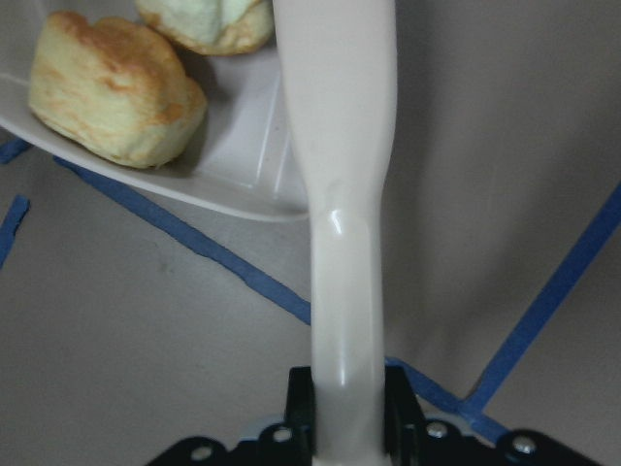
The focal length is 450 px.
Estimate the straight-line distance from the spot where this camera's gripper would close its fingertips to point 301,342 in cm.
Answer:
6.4

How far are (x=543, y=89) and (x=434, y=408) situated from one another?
0.15 m

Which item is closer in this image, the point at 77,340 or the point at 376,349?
the point at 376,349

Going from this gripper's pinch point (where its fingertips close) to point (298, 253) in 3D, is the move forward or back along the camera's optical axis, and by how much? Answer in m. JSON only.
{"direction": "forward", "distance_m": 0.056}

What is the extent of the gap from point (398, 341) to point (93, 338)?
157 mm

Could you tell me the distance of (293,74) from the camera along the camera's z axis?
140 mm

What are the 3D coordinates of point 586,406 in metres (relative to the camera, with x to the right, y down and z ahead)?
(0.126, 0.079, 0.206)

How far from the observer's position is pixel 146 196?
22.4 centimetres

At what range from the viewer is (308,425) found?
0.12 metres

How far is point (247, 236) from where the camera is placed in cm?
21.9

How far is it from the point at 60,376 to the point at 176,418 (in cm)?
6.8

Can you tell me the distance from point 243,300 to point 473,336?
11.1 centimetres

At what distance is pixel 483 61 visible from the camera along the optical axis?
195 mm

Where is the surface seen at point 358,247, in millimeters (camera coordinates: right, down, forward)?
(14, 4, 138)

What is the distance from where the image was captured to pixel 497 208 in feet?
0.66

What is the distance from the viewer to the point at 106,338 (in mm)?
236

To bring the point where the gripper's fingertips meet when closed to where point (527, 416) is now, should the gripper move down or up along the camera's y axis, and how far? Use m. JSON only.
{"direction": "down", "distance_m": 0.028}

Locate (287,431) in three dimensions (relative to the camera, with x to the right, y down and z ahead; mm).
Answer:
(-6, 50, 113)

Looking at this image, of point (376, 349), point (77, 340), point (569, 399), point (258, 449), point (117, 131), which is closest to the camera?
point (258, 449)

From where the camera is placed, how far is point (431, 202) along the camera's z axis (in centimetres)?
20.5

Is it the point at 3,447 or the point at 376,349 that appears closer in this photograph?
the point at 376,349

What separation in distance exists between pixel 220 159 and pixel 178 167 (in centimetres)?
2.1

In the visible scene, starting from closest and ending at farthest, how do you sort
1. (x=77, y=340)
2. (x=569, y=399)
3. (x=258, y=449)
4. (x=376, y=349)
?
(x=258, y=449), (x=376, y=349), (x=569, y=399), (x=77, y=340)

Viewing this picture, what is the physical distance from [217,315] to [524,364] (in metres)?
0.15

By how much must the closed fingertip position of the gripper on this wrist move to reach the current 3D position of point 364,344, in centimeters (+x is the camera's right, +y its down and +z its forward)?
(0.4, -2.4, -2.4)

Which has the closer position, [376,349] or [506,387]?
[376,349]

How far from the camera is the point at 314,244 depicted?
14.2cm
